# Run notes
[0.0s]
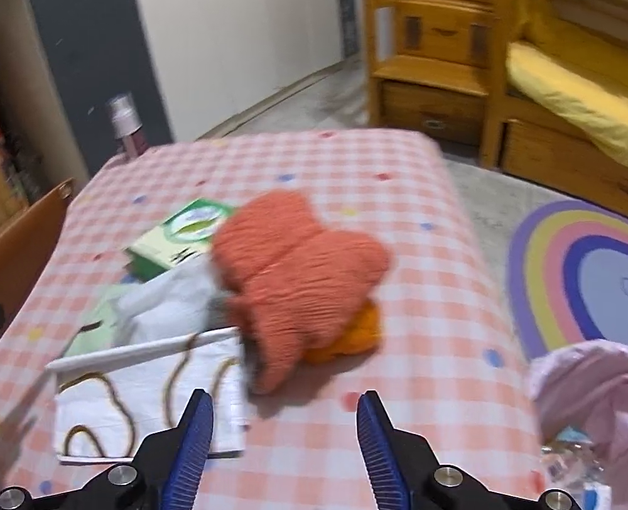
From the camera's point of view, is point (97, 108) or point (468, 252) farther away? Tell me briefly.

point (97, 108)

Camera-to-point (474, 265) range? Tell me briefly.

About 292 millimetres from the camera.

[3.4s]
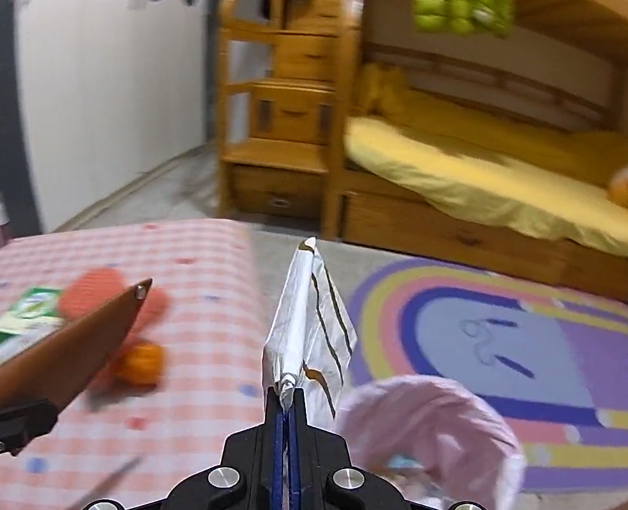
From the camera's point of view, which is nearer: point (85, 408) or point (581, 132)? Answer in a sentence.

Point (85, 408) is closer.

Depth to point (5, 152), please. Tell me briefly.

Roughly 988 millimetres from the viewpoint.

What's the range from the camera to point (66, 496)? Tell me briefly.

Maybe 183 millimetres.

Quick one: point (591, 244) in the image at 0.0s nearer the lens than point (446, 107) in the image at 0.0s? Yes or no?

Yes.

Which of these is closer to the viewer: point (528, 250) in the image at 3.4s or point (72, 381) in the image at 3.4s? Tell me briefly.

Point (72, 381) in the image at 3.4s, it seems.

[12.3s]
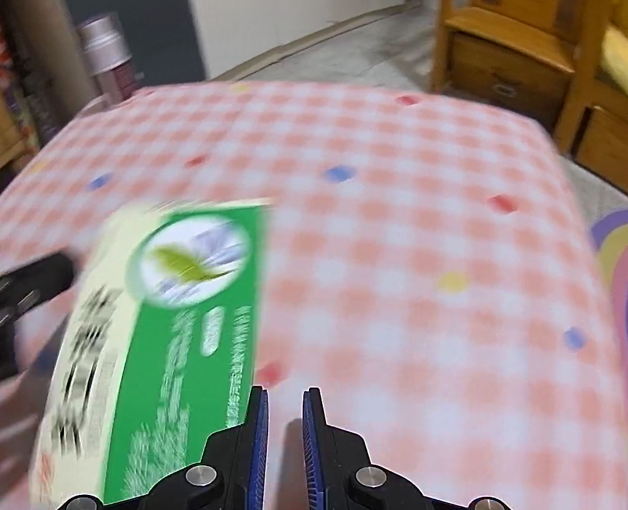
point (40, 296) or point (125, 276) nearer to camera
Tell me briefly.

Point (40, 296), it seems.

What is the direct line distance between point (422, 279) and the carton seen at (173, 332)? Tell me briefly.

About 111 millimetres, straight-line.

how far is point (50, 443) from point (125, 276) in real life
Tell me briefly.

Around 74 millimetres, point to point.

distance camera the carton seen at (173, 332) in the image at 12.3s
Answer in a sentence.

Its depth is about 130 millimetres.

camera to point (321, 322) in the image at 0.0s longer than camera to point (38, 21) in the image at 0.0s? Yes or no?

No.

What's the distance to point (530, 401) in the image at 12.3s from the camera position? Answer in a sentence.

Point (530, 401) in the image at 12.3s sits about 133 millimetres away.

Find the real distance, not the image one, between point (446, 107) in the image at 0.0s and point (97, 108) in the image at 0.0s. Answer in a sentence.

The distance is about 1191 millimetres.

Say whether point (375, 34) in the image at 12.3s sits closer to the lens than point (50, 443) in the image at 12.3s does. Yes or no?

No.

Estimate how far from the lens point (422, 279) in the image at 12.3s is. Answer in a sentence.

The camera is 174 millimetres from point (422, 279) in the image at 12.3s.

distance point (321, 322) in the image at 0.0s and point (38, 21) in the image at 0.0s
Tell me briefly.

1165 millimetres or so.

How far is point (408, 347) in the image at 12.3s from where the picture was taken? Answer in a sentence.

Its depth is about 152 millimetres.

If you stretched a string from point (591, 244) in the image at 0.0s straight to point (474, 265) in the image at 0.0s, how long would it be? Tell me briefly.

Straight line: 951 millimetres.

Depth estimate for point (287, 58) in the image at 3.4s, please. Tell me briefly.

About 1864 millimetres.

